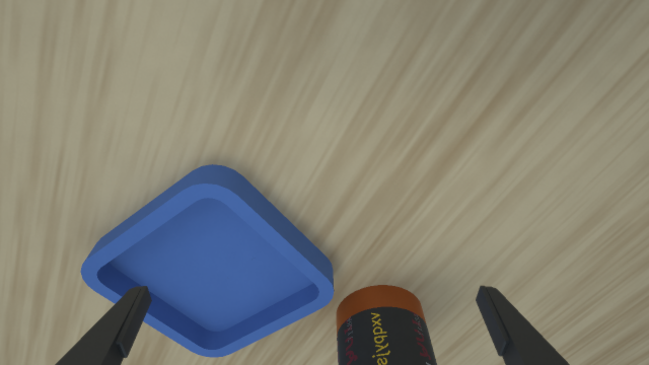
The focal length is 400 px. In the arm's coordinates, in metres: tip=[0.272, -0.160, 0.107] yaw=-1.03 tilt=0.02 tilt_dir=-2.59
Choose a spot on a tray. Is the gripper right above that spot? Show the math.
Tray: at (213, 264)
Spot straight below the gripper: (315, 144)
Error right in the picture ≈ -0.052 m
Error up in the picture ≈ -0.069 m
Picture right, in the arm's axes = (cos(yaw), sin(yaw)) = (cos(-1.03), sin(-1.03)) = (0.515, -0.857)
Picture up, in the arm's axes = (-sin(yaw), cos(yaw)) = (0.857, 0.515)
Move = error right × picture right + error up × picture up = -0.052 × (0.515, -0.857) + (-0.069) × (0.857, 0.515) = (-0.086, 0.009) m
New position = tip + move = (0.272, -0.160) + (-0.086, 0.009) = (0.186, -0.151) m
Length of the move = √((-0.086)² + 0.009²) = 0.086 m
Lined up (within 0.02 m)? 0.086 ≥ 0.02, so no
